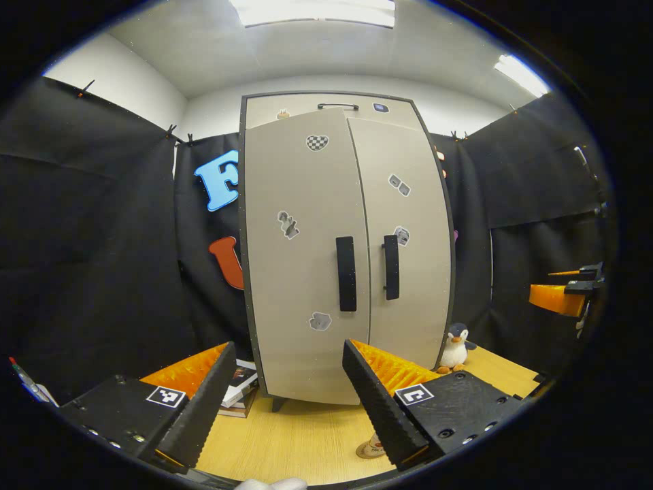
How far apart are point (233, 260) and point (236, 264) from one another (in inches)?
1.03

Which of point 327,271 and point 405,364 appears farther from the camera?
point 327,271

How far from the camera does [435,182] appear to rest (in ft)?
1.560

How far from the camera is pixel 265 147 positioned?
42.5 cm

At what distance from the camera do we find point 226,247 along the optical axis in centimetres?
97.5

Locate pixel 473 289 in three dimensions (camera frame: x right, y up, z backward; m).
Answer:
(0.868, -0.280, -1.042)

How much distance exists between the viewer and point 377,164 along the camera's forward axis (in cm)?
41.9

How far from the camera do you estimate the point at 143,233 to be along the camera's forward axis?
0.672m

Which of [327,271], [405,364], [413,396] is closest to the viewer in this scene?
[413,396]

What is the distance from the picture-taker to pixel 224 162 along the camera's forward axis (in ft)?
3.124

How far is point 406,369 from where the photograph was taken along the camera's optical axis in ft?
0.306

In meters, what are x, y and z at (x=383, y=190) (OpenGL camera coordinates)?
(0.117, 0.123, -0.424)

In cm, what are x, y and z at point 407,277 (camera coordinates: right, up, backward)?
(17.7, -7.7, -45.1)

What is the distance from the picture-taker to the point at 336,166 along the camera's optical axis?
0.398 metres

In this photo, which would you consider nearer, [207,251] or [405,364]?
[405,364]

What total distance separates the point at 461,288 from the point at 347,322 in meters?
0.968

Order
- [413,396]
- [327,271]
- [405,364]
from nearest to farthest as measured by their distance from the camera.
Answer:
1. [413,396]
2. [405,364]
3. [327,271]

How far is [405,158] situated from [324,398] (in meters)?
0.683

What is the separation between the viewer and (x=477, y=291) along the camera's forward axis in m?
1.044

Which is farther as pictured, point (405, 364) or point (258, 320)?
point (258, 320)

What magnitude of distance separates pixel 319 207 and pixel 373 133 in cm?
23.4

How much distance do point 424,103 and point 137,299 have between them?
7.896 feet

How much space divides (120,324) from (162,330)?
236 millimetres
